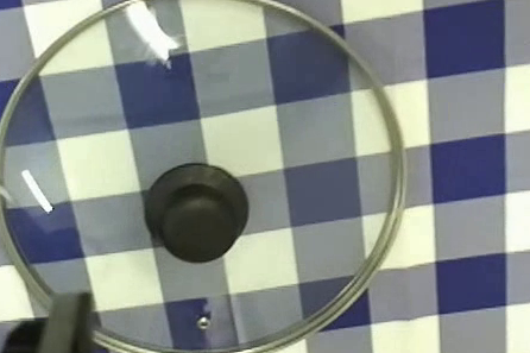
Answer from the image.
How much distance lies between the dark knob located at 196,200 and the lid located at 202,152, point to point? In cm, please. Just the number.
Answer:
5.6
Quick check: width of the dark knob? In cm, please. Just the number.
Answer:
5.4
For this image, determine the depth of the lid. In cm, please. Just the number.
Answer:
52.1
